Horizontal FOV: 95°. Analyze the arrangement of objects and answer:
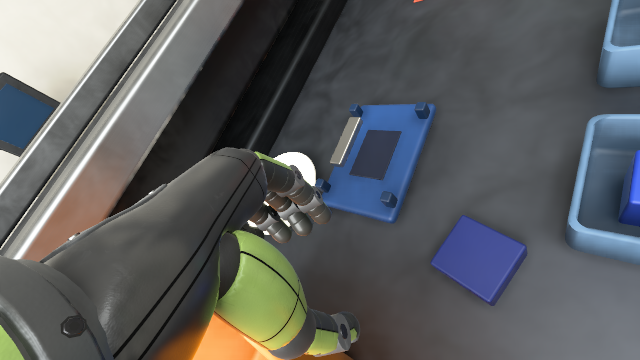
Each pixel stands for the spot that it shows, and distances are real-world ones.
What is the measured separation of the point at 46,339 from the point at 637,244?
0.229 m

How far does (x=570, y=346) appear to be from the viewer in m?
0.172

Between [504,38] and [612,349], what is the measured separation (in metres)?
0.271

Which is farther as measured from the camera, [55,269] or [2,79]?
[2,79]

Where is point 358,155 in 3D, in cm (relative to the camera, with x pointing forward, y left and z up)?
(31.1, -4.1, 2.6)

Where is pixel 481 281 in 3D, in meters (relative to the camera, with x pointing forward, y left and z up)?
(0.194, -0.107, -0.067)

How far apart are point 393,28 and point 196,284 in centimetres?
41.9

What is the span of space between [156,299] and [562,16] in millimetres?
376

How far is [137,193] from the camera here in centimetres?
36.2

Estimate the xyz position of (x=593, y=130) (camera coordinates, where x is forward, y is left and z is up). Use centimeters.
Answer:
(18.1, -16.9, 3.1)

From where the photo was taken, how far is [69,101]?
21.42 inches

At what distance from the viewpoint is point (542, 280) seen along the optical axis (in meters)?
0.193

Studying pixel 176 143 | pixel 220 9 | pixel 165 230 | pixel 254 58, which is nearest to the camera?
pixel 165 230

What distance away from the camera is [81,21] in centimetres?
260.4

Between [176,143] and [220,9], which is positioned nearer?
[220,9]

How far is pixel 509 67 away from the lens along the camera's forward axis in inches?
10.88

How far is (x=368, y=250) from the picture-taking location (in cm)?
27.1

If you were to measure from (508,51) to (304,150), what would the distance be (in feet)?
0.796

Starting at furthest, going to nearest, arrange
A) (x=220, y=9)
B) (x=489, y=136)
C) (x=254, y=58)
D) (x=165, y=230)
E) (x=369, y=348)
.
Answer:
1. (x=254, y=58)
2. (x=220, y=9)
3. (x=489, y=136)
4. (x=369, y=348)
5. (x=165, y=230)

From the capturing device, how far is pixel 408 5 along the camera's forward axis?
403 millimetres

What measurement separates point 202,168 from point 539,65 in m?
0.299

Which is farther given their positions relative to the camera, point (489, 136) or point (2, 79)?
point (2, 79)

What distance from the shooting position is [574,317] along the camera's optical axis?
0.177 metres
